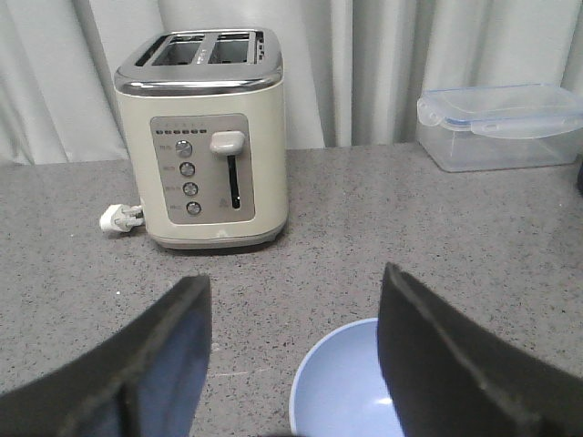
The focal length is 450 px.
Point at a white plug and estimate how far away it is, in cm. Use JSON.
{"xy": [120, 218], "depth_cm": 48.6}
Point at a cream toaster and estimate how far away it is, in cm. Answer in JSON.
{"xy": [199, 93], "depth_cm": 36.9}
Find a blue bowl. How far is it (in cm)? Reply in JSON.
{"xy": [339, 400], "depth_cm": 29.7}
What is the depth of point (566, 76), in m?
0.658
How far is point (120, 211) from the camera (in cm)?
48.8
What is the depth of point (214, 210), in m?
0.427
